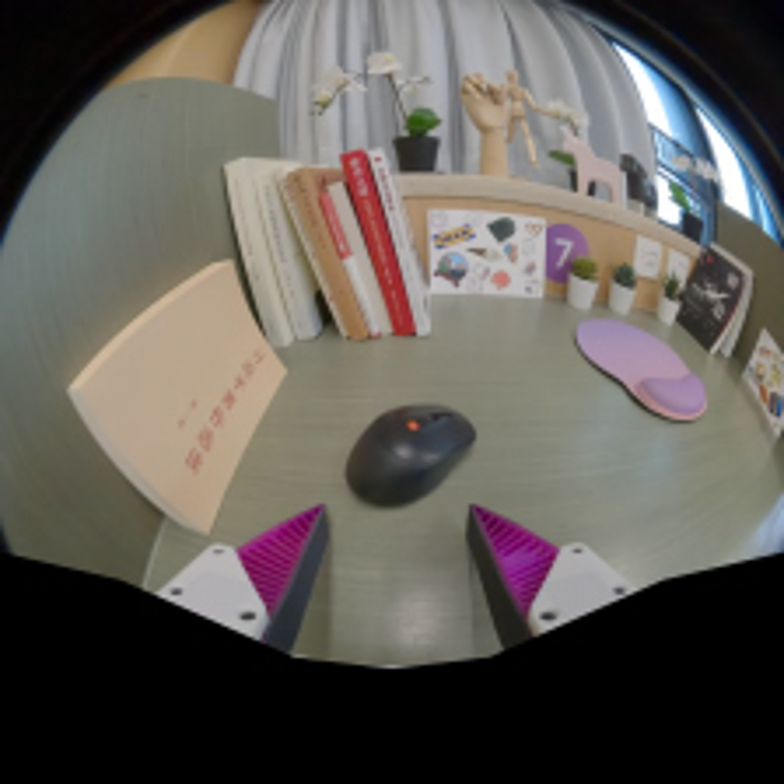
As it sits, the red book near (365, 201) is 23.0 cm tall.
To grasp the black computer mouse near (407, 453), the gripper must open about 6.1 cm.
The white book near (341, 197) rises 20.0 cm from the table.
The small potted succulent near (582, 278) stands 8.2 cm high.
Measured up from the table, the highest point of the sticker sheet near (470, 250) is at 13.4 cm.
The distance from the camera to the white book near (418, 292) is 36.4 cm.
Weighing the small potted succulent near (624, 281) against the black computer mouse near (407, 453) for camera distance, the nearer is the black computer mouse.
